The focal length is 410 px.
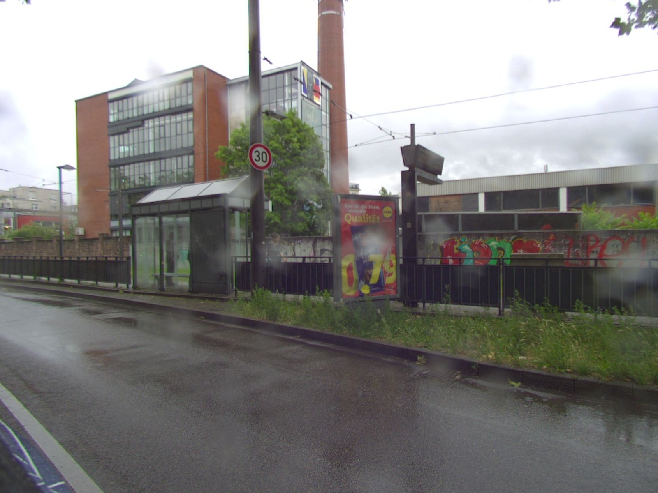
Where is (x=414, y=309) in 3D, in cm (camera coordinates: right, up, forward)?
(163, -116, 772)

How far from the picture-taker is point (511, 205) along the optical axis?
25587 mm

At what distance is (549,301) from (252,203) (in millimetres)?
7746

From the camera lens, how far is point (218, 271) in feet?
35.7

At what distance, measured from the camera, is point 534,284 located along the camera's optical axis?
675cm

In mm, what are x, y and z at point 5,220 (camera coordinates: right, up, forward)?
(-49763, 3950, 65532)

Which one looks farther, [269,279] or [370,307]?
[269,279]

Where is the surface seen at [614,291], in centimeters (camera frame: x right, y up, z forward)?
(442, -69, 617)

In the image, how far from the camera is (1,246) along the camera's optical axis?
4259cm

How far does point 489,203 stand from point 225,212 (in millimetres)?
16589

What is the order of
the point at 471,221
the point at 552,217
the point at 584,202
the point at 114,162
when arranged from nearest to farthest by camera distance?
the point at 471,221
the point at 552,217
the point at 584,202
the point at 114,162

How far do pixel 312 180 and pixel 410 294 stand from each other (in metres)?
26.6

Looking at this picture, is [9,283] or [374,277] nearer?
[374,277]

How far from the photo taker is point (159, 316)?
10005 millimetres

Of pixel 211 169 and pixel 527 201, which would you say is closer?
pixel 527 201

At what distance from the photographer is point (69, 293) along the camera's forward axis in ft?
46.6

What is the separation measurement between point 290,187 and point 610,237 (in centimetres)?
2607

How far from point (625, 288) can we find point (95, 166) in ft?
167

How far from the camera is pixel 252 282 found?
1018 cm

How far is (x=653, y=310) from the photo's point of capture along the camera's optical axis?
5.91m

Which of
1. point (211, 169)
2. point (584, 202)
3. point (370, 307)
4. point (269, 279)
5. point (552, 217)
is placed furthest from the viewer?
point (211, 169)

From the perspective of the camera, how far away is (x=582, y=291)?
6381 millimetres

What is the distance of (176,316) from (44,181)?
74.2 ft
